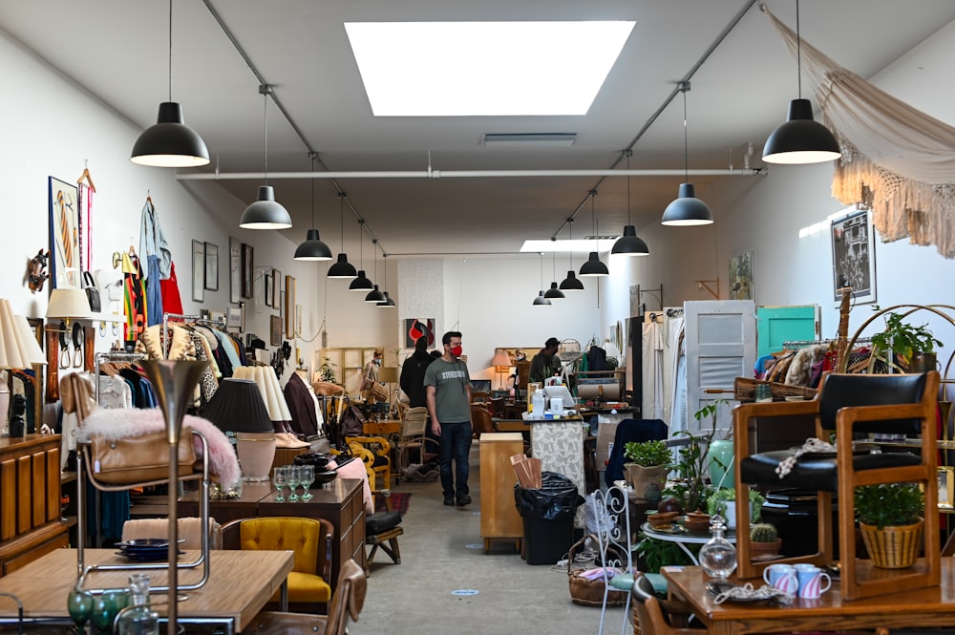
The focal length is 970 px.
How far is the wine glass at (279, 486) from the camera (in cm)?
539.8
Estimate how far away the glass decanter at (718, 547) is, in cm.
339.5
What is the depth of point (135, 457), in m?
2.842
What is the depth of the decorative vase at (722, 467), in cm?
516.4
